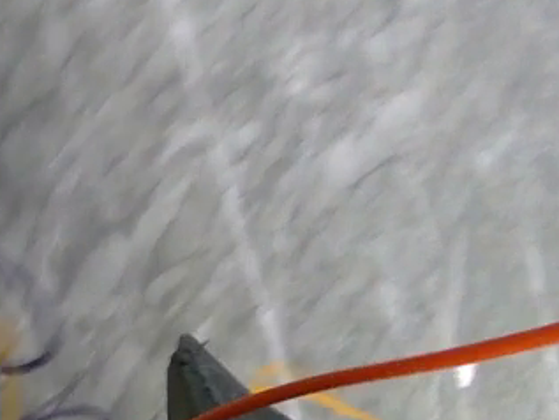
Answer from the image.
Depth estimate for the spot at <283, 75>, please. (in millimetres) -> 259 millimetres.
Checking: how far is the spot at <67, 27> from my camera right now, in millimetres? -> 214 millimetres.
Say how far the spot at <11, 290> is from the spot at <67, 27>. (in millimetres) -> 77 millimetres.
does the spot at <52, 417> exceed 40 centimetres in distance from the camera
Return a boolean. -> False
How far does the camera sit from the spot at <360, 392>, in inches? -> 11 inches.
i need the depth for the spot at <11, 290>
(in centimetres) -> 20 centimetres.
